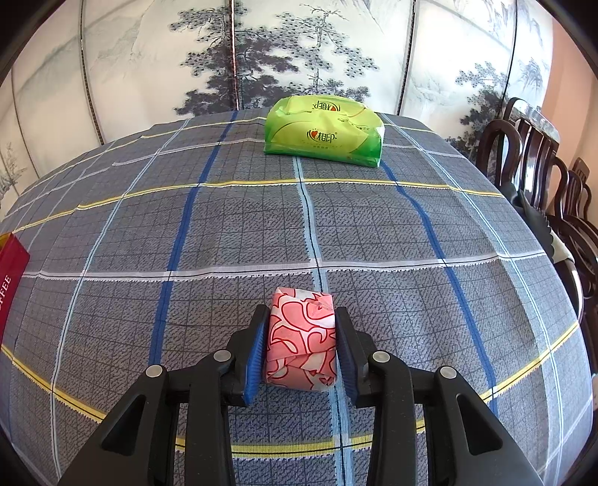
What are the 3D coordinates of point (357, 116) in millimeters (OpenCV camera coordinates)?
(66, -155, 222)

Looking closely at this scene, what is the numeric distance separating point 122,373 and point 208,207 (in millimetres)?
148

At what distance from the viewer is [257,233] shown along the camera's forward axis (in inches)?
6.63

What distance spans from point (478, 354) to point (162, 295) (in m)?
0.214

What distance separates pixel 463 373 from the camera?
0.100m

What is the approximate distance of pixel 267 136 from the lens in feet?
0.762

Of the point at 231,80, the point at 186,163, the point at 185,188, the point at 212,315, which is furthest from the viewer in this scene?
the point at 231,80

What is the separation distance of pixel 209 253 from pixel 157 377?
10.6 centimetres

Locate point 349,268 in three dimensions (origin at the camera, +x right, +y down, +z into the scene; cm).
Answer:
(3.3, 1.0, 15.1)

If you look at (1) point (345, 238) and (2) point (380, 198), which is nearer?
(1) point (345, 238)

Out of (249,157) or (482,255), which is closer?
(482,255)

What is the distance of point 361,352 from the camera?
78mm

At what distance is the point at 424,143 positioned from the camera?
32.2 centimetres

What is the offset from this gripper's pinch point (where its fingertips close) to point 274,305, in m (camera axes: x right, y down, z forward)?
(-0.013, -0.012, -0.023)

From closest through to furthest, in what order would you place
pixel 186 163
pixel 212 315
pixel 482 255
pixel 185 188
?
pixel 212 315, pixel 482 255, pixel 185 188, pixel 186 163

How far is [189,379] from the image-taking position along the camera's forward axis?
0.216 feet

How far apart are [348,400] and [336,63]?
0.675m

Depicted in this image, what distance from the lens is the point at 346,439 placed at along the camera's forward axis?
8.3 centimetres

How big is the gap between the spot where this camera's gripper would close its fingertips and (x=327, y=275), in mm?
33

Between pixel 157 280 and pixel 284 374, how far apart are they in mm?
111

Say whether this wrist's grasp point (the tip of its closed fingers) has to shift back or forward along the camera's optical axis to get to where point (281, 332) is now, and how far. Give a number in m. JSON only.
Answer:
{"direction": "back", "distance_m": 0.033}

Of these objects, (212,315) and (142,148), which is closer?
(212,315)

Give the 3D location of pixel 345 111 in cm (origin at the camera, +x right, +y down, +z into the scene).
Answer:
(5.2, -16.3, 22.6)

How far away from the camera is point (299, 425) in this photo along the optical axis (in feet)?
0.291

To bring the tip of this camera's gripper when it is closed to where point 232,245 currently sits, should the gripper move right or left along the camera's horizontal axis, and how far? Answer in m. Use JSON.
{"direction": "left", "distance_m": 0.050}

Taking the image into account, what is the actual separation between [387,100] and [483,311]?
0.671m

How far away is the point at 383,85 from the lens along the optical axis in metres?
0.505
